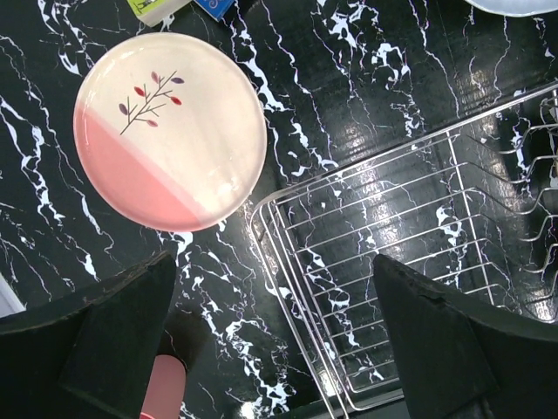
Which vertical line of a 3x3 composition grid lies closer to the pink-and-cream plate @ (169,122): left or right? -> Left.
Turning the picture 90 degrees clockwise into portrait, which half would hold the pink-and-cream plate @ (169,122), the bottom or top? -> Top.
